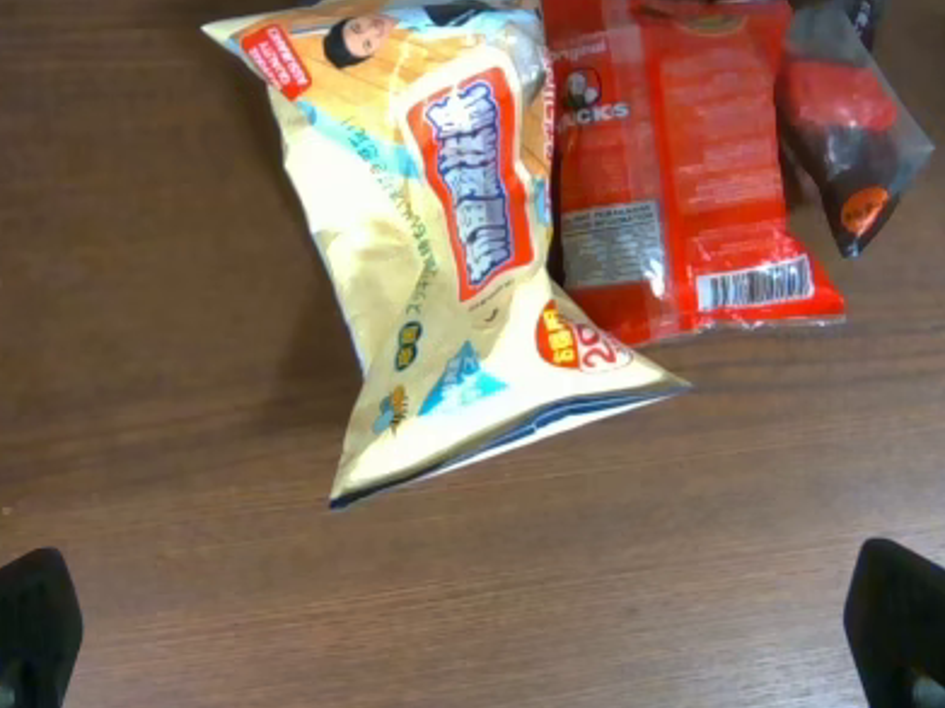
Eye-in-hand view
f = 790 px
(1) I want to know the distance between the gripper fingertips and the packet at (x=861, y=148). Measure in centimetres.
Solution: It's 30.3 centimetres.
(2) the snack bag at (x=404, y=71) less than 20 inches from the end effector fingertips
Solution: yes
